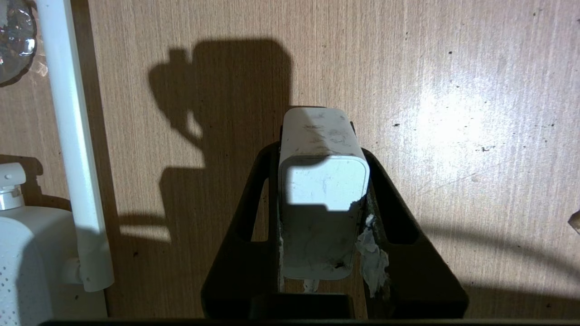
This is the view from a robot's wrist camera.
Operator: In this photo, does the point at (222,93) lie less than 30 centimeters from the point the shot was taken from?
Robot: Yes
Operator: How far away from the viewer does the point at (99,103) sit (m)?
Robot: 0.171 meters
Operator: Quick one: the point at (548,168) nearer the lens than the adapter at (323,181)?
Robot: No
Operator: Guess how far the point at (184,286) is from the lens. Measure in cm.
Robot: 18.7 centimeters
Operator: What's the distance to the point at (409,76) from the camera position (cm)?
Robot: 14.6 centimeters
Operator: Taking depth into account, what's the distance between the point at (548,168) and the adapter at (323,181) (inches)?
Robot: 5.1 inches
